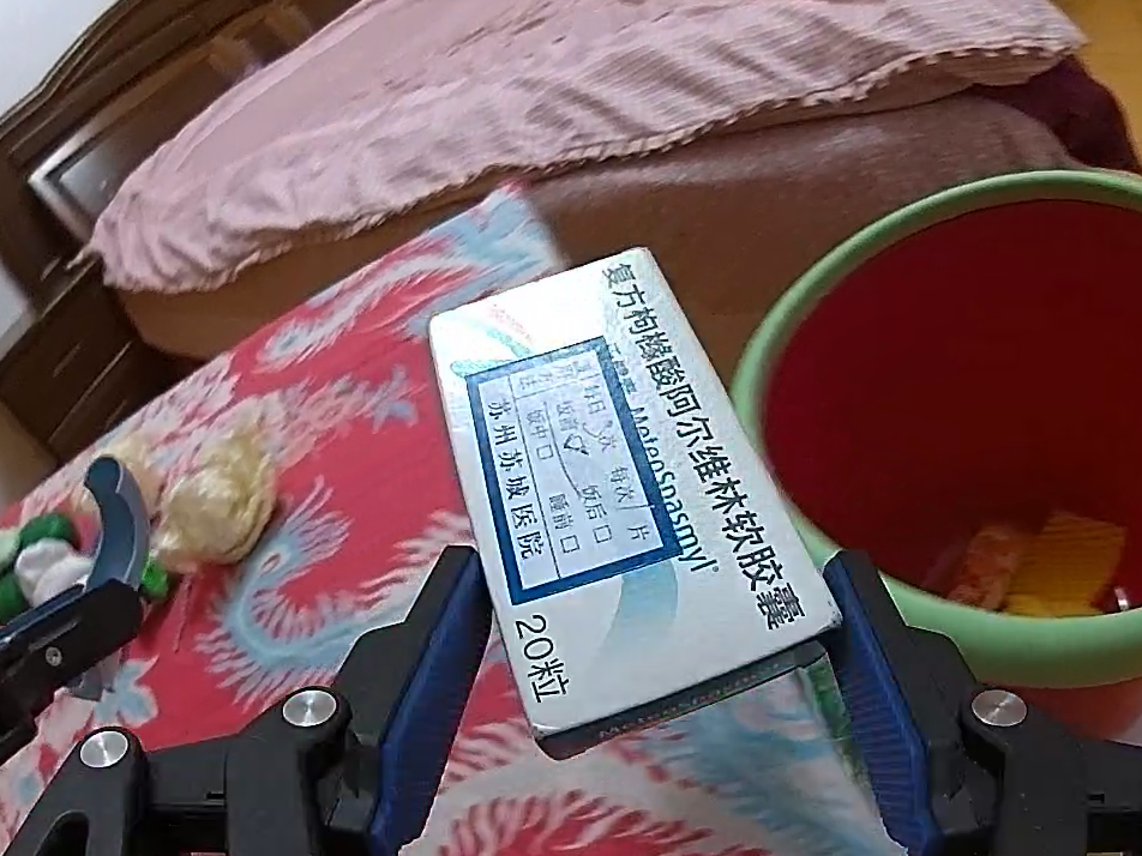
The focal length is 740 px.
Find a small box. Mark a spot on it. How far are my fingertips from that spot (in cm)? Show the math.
Where the fingertips would meet: pixel (669, 577), depth ≈ 12.9 cm
Small box: pixel (655, 582), depth ≈ 10.7 cm
Forward = object depth − fingertip depth = 10.7 − 12.9 = -2.2 cm
Right of the fingertips ≈ -0.2 cm
Down from the fingertips ≈ -0.6 cm
Distance = √(forward² + right² + down²) = √((-2.2)² + (-0.2)² + (-0.6)²) = 2.3 cm
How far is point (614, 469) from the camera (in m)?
0.120
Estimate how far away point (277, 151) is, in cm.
115.9
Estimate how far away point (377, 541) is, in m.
0.279
